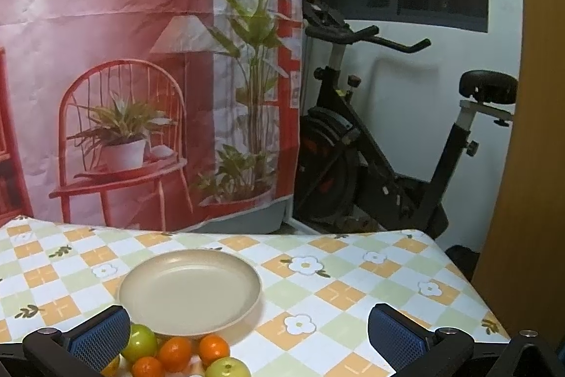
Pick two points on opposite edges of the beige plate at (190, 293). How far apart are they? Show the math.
True size ≈ 19.7 cm
Edge pixels: (118, 292), (260, 292)
Size in the image = 260 - 118 = 142 px
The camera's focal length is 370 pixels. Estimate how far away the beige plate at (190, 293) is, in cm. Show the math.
Distance = focal length × true size / size in the image = 370 × 19.7 / 142 = 51.3 cm
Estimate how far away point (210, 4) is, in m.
1.03
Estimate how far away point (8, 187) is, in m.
0.86
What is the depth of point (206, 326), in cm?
45.3
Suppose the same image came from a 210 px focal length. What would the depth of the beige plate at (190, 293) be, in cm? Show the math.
Distance = focal length × true size / size in the image = 210 × 19.7 / 142 = 29.1 cm
